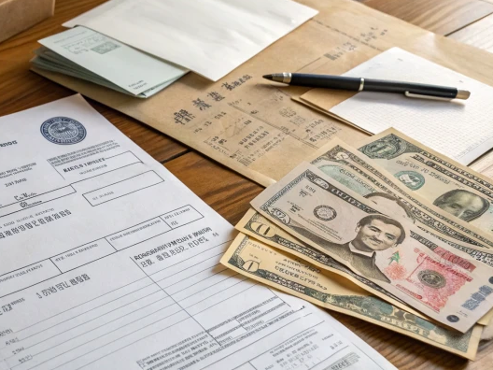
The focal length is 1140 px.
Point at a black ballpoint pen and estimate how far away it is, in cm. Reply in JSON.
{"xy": [369, 85], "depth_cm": 75.6}
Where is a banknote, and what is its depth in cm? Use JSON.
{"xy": [340, 294], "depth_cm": 60.8}
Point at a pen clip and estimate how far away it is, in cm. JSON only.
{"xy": [427, 96], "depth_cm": 75.5}
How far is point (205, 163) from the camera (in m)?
0.694
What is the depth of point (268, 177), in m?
0.682
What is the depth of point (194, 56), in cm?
77.2
